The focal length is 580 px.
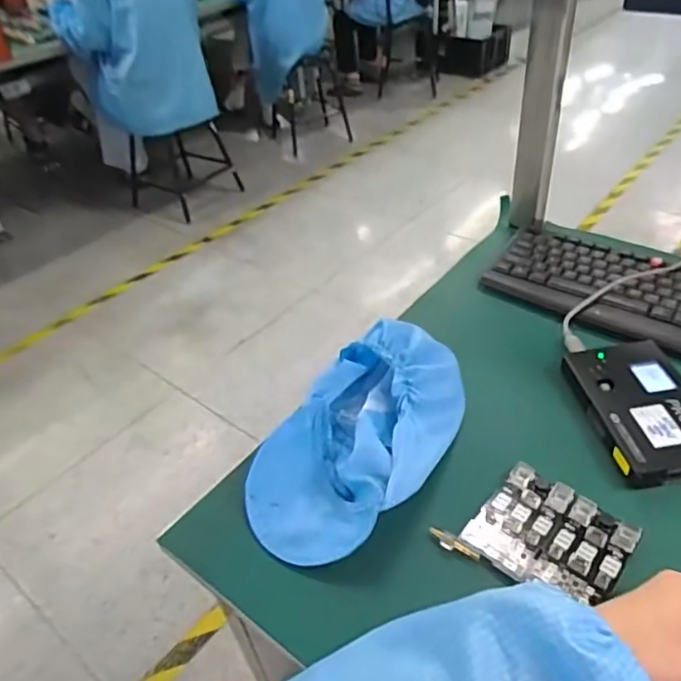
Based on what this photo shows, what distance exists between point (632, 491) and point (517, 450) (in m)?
0.100

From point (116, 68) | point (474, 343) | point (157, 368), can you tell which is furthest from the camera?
point (116, 68)

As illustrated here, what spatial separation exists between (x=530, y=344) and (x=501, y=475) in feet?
0.619

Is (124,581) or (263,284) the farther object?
(263,284)

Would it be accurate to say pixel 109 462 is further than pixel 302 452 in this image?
Yes

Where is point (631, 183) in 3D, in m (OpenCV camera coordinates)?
(1.230, -0.661, 2.387)

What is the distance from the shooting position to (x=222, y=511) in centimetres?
50.8

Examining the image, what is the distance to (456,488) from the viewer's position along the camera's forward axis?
19.80 inches

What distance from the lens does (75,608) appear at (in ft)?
4.092

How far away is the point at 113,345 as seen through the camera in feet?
5.929

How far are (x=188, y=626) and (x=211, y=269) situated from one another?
1.209m

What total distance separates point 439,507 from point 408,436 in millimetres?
65

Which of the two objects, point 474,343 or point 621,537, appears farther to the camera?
point 474,343

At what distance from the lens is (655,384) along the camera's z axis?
544 mm

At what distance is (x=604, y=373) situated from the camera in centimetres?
56.1

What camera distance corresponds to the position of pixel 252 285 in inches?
79.57

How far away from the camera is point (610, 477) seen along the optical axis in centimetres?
49.2

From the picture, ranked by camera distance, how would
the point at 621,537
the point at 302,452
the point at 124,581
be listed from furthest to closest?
the point at 124,581 > the point at 302,452 > the point at 621,537

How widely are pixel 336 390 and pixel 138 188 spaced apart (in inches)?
82.47

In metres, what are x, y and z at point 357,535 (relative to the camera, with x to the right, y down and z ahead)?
(0.014, 0.154, 0.459)

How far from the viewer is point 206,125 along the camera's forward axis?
2383 millimetres

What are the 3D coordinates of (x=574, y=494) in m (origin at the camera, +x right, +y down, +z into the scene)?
(0.198, 0.130, 0.482)

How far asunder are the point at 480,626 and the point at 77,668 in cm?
108.1
